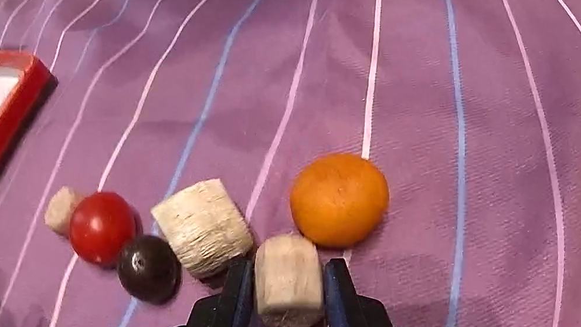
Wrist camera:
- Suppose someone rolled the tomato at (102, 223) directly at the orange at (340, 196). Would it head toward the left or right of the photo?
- right
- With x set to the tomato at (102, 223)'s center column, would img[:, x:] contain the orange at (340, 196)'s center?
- yes
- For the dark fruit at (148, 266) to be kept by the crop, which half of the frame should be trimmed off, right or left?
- right
